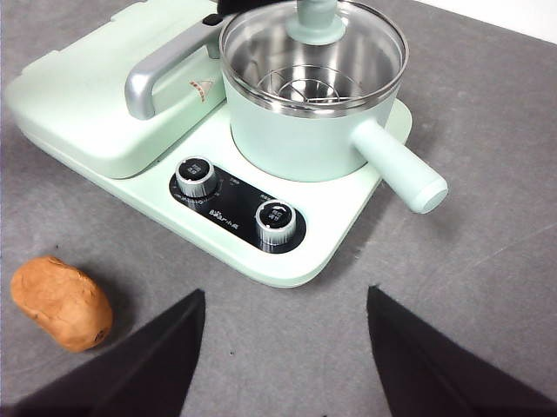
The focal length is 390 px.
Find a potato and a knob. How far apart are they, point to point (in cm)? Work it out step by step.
Potato: pixel (55, 294), depth ≈ 30.5 cm
Knob: pixel (275, 215), depth ≈ 31.9 cm
Offset in the image plane ≈ 18.0 cm
Depth offset = 31.9 − 30.5 = 1.4 cm
Straight-line distance = √(offset in the image plane² + depth offset²) = √(18.0² + 1.4²) = 18.1 cm
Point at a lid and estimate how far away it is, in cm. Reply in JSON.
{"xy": [341, 91], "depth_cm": 38.7}
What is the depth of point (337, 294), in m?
0.358
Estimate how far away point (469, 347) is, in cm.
33.2
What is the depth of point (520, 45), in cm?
58.7
